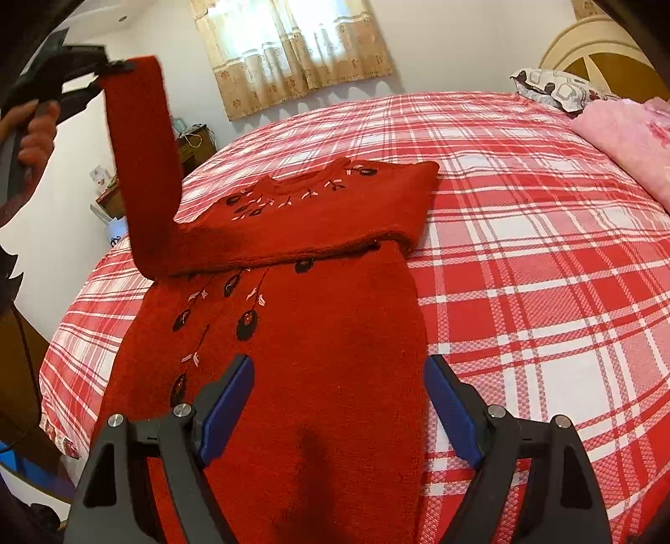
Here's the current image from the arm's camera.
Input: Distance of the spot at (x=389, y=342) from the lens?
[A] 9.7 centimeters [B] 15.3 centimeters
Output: [B]
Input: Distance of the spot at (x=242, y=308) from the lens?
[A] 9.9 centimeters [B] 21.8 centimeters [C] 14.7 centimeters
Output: [B]
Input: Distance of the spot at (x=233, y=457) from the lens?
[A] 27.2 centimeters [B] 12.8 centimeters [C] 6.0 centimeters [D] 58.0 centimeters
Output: [B]
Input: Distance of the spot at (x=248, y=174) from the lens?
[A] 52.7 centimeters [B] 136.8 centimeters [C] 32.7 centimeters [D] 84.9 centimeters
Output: [A]
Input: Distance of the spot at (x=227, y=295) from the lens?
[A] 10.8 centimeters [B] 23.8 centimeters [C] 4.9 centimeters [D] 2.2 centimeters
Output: [B]
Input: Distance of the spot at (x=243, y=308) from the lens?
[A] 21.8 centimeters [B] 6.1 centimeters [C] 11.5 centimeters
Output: [A]
